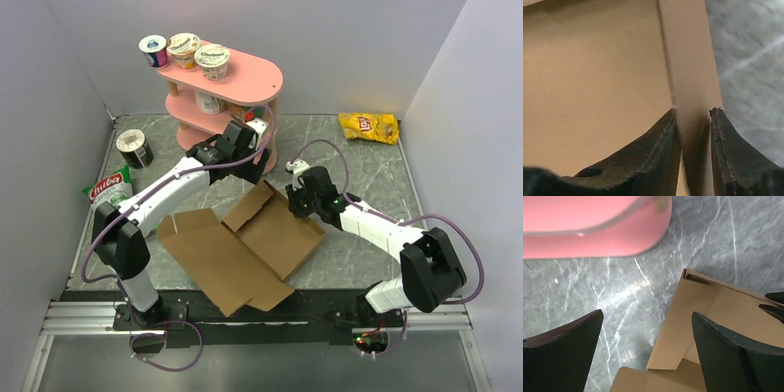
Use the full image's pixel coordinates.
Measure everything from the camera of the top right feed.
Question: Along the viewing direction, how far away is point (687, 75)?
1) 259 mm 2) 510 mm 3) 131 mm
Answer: 3

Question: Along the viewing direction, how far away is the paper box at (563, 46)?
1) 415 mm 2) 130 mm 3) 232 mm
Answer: 3

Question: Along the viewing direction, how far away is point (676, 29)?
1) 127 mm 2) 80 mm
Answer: 1

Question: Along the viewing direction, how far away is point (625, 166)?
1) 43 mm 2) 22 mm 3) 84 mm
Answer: 3

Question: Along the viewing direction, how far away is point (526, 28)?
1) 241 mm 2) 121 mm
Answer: 1

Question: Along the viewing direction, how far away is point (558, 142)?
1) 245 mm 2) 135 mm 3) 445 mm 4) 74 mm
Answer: 1

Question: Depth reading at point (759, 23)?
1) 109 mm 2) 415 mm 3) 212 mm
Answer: 3

